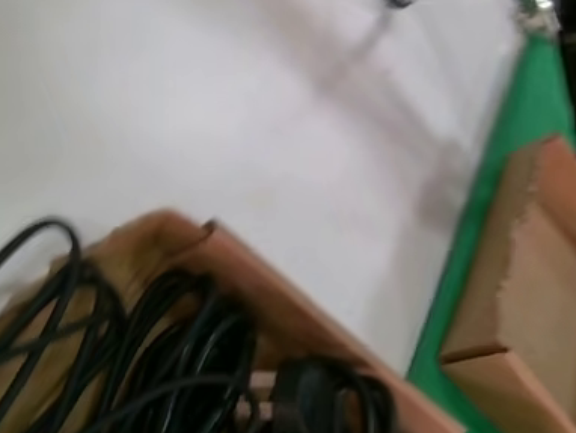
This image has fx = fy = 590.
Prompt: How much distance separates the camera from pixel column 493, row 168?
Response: The z-distance from the camera to pixel column 493, row 168 is 0.528 meters.

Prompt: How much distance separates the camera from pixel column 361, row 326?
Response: The z-distance from the camera to pixel column 361, row 326 is 0.370 meters.

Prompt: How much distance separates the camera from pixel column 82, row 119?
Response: The z-distance from the camera to pixel column 82, row 119 is 0.306 meters.

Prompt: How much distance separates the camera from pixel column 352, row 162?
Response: The z-distance from the camera to pixel column 352, row 162 is 0.428 meters.

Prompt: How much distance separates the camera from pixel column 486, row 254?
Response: The z-distance from the camera to pixel column 486, row 254 is 0.426 meters.

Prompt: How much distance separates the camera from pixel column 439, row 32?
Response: The z-distance from the camera to pixel column 439, row 32 is 0.600 meters.

